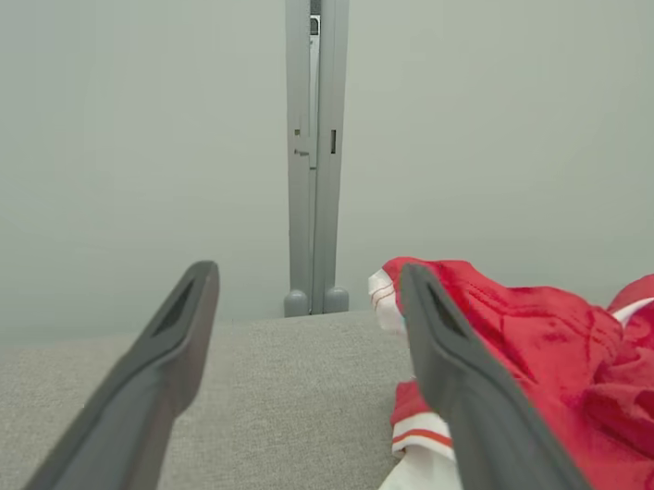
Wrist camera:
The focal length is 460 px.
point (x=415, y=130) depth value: 68.3 cm
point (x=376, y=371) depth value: 35.6 cm
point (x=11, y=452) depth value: 26.2 cm
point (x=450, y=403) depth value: 8.0 cm
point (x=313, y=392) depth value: 32.8 cm
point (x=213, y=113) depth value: 60.2 cm
